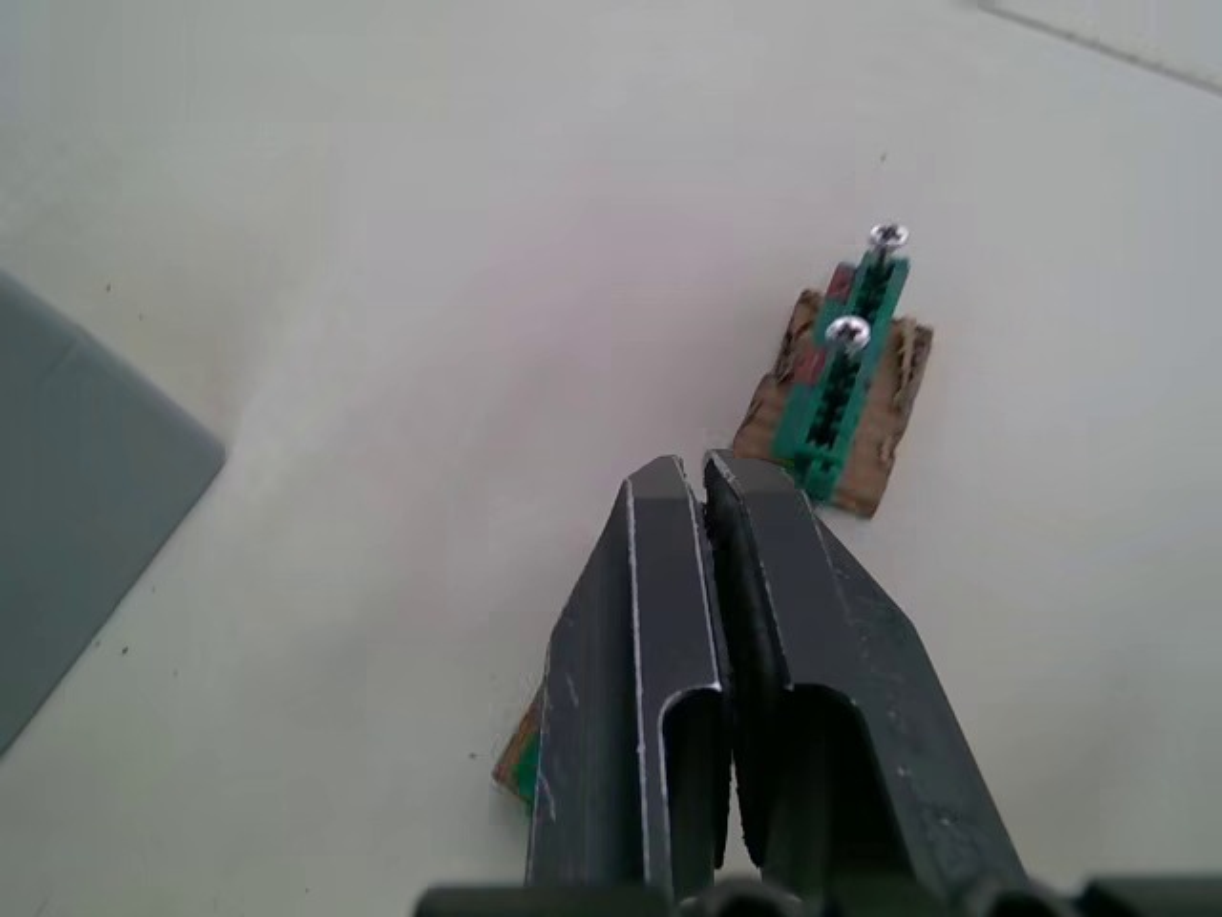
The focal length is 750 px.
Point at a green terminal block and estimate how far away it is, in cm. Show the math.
Pixel: (825, 405)
Opposite edges: (806, 358), (870, 380)
Span in the image = √((870 − 806)² + (380 − 358)²) = 68 px
Real span ≈ 1.1 cm
Distance = focal length × real span ÷ span in the image = 750 × 1.1 ÷ 68 = 12.1 cm
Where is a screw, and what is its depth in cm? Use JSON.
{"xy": [846, 335], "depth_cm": 11.9}
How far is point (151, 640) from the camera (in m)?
0.135
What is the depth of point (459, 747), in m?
0.121
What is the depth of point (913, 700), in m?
0.061
